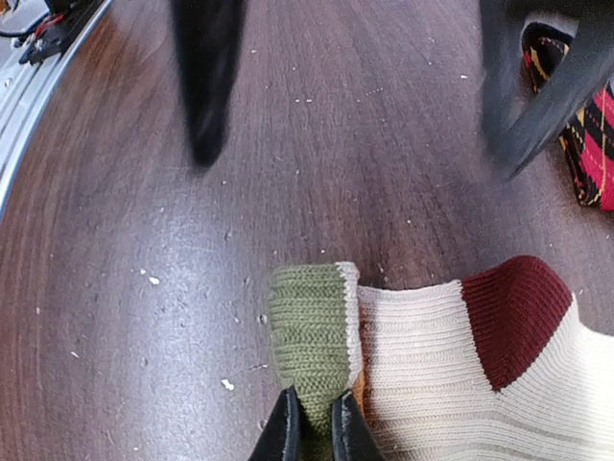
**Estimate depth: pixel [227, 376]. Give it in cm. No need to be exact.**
The camera is 10 cm from pixel [227, 376].

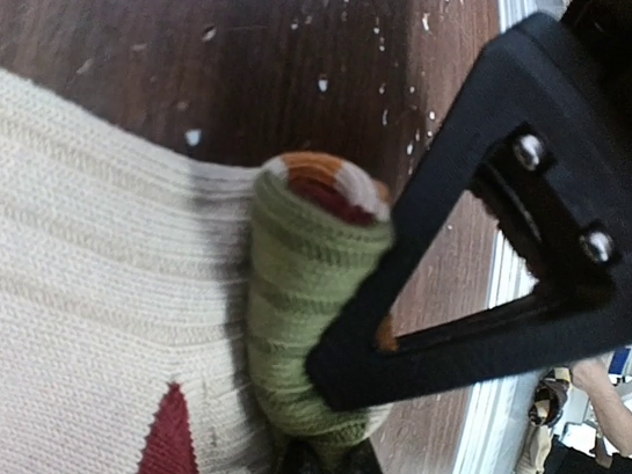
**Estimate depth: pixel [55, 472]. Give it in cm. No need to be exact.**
The camera is 5 cm from pixel [55, 472].

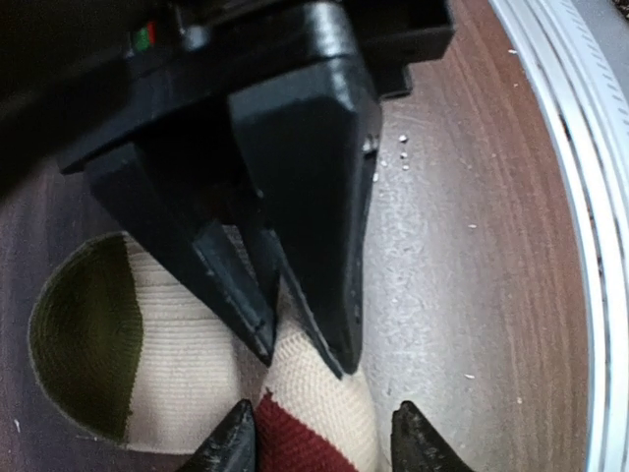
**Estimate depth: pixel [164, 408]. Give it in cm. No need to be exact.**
The camera is 10 cm from pixel [164, 408].

